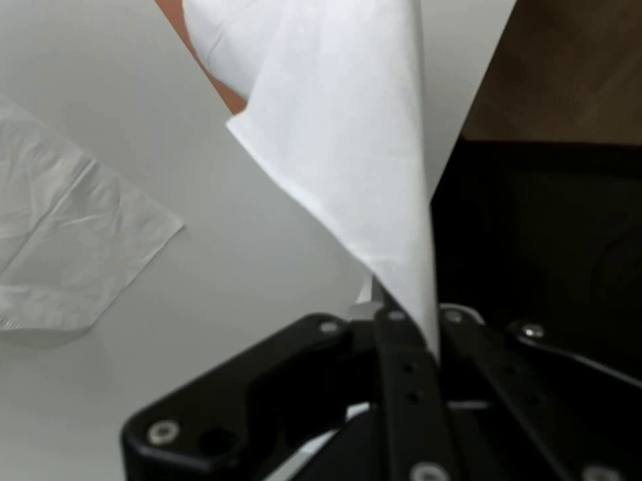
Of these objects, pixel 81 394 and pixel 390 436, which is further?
pixel 81 394

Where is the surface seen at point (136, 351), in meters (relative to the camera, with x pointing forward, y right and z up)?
(0.570, -0.216, -0.131)

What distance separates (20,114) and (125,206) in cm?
12.2

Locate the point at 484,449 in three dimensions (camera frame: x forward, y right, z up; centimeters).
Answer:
(8.5, 2.8, -3.6)

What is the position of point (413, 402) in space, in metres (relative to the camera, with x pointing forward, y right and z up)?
(0.088, 0.016, -0.029)

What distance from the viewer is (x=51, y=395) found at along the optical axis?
1.863ft

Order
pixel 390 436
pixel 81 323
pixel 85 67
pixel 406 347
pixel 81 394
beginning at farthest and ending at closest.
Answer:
1. pixel 81 394
2. pixel 81 323
3. pixel 85 67
4. pixel 406 347
5. pixel 390 436

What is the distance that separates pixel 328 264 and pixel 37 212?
0.312 metres

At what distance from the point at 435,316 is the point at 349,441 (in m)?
0.051

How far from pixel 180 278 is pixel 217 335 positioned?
89 millimetres

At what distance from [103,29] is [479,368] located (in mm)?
451

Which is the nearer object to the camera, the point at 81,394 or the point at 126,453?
the point at 126,453

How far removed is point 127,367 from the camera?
0.577 metres

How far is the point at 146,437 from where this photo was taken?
8.3 centimetres

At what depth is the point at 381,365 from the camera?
0.100 m

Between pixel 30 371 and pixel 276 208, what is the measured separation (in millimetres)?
335

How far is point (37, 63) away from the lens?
428 millimetres

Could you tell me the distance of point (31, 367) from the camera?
54.6 cm

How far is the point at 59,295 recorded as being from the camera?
51.5 centimetres

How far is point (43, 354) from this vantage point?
543mm

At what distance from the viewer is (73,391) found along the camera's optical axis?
573 mm

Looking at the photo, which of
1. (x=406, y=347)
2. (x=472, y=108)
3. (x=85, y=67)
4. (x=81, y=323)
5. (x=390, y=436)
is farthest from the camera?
(x=472, y=108)

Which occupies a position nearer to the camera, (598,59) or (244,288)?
(244,288)
